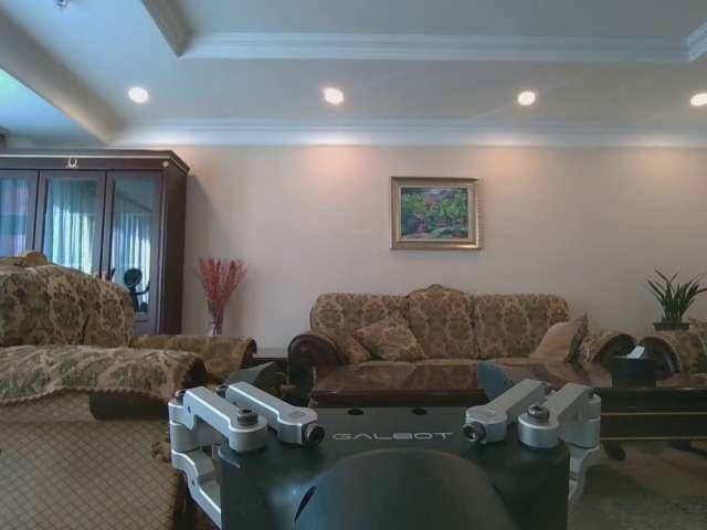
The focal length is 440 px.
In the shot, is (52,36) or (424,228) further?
(424,228)

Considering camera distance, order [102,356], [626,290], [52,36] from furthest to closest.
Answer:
1. [626,290]
2. [52,36]
3. [102,356]

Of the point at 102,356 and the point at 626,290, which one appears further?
the point at 626,290

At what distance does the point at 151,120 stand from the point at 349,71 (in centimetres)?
181.8

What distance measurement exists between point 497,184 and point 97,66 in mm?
3089

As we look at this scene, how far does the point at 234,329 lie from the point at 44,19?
2.24 m

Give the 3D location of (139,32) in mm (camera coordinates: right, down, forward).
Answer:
(-1249, -1397, 2506)

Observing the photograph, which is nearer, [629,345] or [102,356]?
[102,356]

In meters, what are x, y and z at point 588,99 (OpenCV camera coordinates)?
(1.796, -1.325, 3.306)

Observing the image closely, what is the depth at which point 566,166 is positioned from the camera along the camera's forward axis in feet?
12.16

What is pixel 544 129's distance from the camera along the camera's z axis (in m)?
3.73

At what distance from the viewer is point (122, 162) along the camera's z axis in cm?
318.7

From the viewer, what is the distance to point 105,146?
3.61 metres

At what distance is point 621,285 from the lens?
3.60 metres

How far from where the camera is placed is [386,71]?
2.91 meters

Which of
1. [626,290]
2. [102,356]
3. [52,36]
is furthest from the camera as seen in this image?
[626,290]

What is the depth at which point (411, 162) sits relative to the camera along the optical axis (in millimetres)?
3676

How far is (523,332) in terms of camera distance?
3202mm

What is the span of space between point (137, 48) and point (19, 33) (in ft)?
2.05

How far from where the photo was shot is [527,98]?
10.790 feet

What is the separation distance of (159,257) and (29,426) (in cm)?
200.5

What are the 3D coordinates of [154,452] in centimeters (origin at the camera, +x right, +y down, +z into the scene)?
(-54.7, 49.2, 118.1)

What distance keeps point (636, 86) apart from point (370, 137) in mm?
2003
